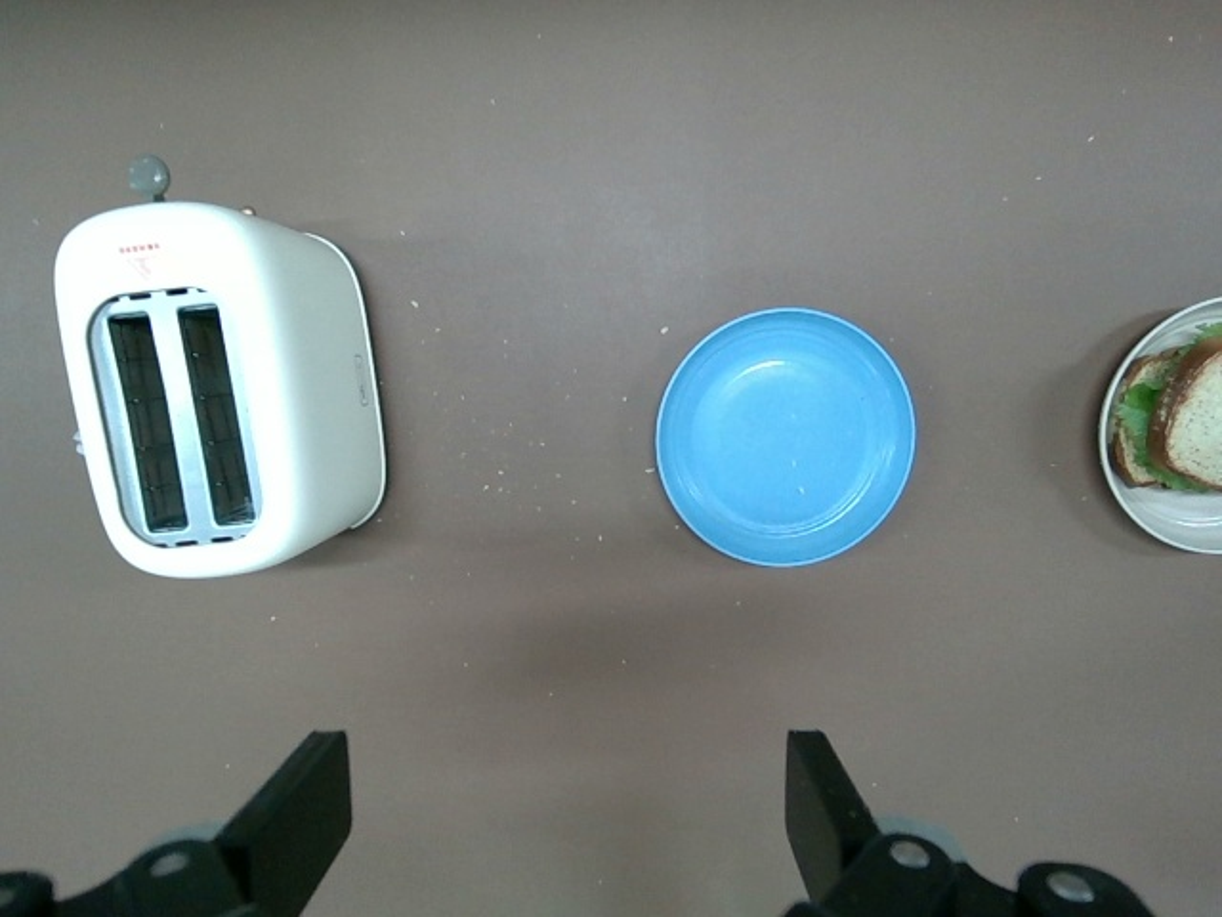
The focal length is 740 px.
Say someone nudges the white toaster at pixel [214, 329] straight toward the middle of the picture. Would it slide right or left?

Right.

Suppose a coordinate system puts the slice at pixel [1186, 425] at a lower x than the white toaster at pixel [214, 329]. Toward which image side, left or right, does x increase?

Left.

